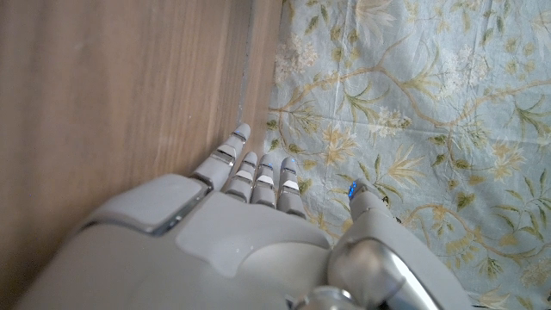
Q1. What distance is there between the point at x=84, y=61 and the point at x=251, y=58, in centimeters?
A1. Somewhere around 23.5 centimeters.

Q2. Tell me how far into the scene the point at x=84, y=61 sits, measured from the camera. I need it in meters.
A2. Depth: 0.065 meters.

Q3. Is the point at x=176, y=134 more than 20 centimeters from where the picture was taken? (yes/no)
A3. no

